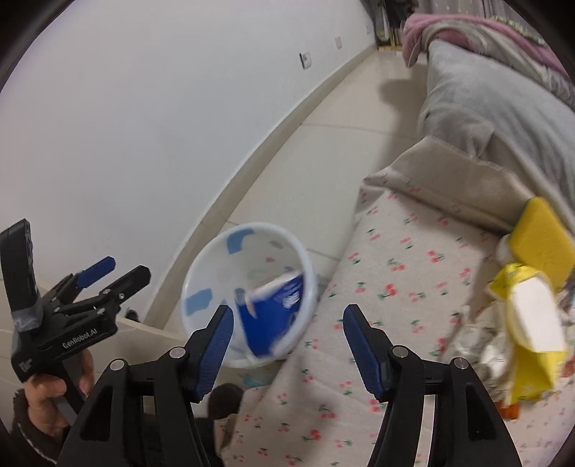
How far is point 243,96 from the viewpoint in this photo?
61.2 centimetres

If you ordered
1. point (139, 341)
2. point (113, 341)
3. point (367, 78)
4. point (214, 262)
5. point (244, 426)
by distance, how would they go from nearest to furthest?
point (244, 426) < point (214, 262) < point (113, 341) < point (139, 341) < point (367, 78)

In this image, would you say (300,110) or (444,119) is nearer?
(444,119)

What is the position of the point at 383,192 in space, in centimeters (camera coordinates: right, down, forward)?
(11.3, -7.2, 24.1)

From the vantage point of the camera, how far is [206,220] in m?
0.677

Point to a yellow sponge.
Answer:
(542, 240)

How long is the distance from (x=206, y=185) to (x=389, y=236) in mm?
593

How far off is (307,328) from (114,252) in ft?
1.749

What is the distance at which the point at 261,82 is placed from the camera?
2.105 feet

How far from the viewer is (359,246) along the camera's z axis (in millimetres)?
221

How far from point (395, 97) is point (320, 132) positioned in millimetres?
533

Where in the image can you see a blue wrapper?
[272,316]

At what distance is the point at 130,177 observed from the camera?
1.391 ft

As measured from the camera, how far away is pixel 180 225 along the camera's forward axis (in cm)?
61.1

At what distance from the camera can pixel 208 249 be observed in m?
0.304

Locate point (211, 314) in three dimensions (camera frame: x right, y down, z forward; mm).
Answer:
(-118, 95, 318)

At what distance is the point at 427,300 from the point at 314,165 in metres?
0.681

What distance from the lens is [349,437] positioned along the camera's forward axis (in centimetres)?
14.2

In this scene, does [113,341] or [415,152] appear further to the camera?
[113,341]

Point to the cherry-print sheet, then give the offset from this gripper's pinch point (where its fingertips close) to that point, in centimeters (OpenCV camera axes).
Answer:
(402, 287), offset (10.8, -0.3, 6.3)
